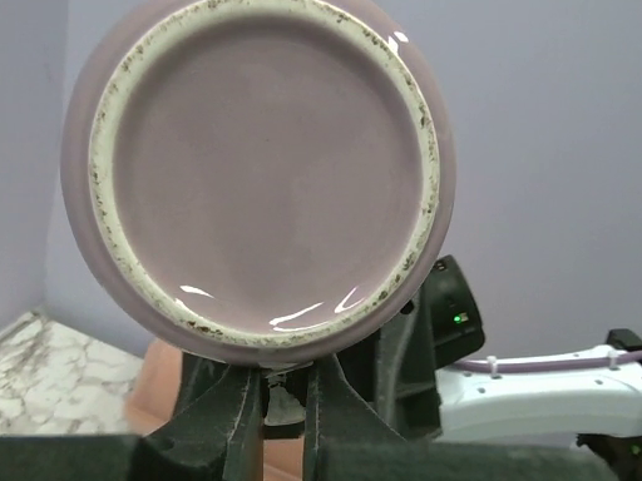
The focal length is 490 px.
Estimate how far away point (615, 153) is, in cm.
61.1
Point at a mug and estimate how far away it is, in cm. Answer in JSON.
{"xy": [260, 169], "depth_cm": 10.0}
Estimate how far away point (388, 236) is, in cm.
10.5
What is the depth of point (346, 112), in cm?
10.0
